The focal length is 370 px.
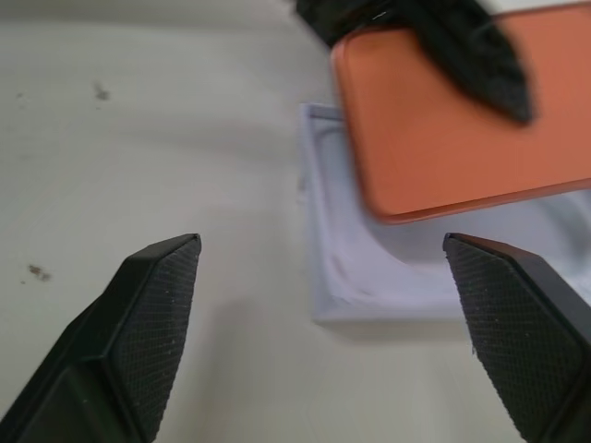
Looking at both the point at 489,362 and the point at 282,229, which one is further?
the point at 282,229

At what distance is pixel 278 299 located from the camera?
0.131 metres

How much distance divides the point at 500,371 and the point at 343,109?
4.24 inches

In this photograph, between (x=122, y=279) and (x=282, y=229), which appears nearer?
(x=122, y=279)

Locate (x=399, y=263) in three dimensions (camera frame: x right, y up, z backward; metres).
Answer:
(0.044, -0.017, -0.148)

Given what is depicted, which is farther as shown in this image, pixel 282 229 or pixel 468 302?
pixel 282 229

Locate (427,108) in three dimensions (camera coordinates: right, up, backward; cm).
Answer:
(5.3, 4.4, -14.2)

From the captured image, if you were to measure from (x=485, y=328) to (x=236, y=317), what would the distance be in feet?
0.243

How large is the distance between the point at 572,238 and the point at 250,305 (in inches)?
6.68

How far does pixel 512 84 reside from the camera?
139mm

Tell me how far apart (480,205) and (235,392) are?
107mm

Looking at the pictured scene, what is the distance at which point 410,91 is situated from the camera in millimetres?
144

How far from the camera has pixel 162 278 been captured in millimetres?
74

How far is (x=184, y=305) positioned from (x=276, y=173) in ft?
0.286

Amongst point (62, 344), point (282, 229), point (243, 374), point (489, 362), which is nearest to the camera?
point (62, 344)

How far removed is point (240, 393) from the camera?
105mm

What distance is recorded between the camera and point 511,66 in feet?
0.454

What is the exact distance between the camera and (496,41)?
5.42 inches

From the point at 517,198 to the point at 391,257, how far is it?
0.170 ft

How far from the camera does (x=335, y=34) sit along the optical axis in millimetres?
155

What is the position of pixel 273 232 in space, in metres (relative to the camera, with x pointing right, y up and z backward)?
(-0.007, -0.004, -0.145)

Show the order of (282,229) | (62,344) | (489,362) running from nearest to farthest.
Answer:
(62,344), (489,362), (282,229)

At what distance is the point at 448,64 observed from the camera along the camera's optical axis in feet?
0.463
